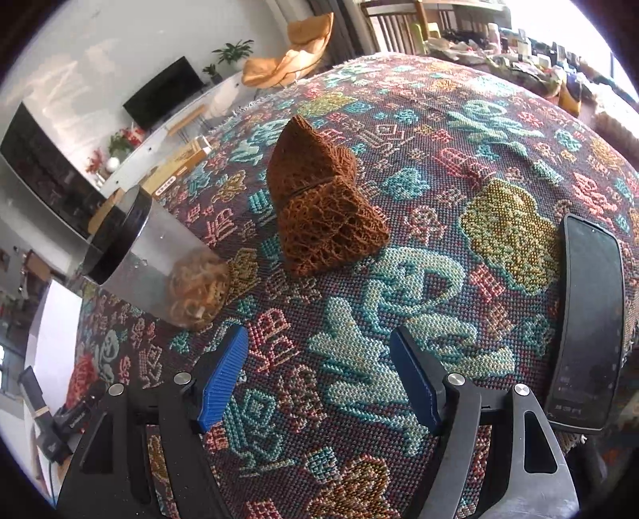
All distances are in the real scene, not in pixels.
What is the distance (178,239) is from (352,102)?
0.328 meters

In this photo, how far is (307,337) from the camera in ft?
0.541

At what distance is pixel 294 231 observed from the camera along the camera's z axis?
0.163 m

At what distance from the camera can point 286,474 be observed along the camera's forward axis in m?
0.117

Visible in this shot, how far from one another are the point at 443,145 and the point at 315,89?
34.4 cm

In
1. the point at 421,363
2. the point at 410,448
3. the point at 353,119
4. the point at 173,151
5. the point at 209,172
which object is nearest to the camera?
the point at 421,363

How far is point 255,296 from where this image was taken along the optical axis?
0.656 feet

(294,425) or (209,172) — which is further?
(209,172)

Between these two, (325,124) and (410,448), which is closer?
(410,448)

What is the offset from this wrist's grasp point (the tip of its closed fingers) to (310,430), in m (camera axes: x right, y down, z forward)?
(-0.004, 0.068, 0.001)

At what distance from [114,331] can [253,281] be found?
0.265 m

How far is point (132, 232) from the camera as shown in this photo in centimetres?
12.5

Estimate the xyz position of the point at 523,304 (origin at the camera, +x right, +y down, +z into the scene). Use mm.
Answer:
(135, 26, 117)

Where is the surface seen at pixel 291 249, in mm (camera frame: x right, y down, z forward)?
(-16, -10, 167)

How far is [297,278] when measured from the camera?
192 mm

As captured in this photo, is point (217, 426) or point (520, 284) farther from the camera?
point (217, 426)

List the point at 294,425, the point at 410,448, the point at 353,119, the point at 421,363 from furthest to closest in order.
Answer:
the point at 353,119, the point at 294,425, the point at 410,448, the point at 421,363

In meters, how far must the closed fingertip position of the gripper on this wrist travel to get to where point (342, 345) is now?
0.031

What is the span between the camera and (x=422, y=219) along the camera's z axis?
0.586 ft

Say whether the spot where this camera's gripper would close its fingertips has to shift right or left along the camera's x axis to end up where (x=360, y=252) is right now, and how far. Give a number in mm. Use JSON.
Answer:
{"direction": "right", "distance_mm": 29}

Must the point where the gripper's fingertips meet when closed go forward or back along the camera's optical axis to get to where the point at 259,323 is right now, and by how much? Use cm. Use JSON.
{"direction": "forward", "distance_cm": 5.7}

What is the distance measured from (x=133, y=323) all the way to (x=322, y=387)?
266 millimetres

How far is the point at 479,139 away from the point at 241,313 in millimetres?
297

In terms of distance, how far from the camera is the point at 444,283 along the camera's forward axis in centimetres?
14.8

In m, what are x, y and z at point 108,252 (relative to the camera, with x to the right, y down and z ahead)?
(-0.129, -0.007, 0.113)

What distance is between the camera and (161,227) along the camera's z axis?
150mm

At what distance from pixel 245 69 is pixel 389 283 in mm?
2247
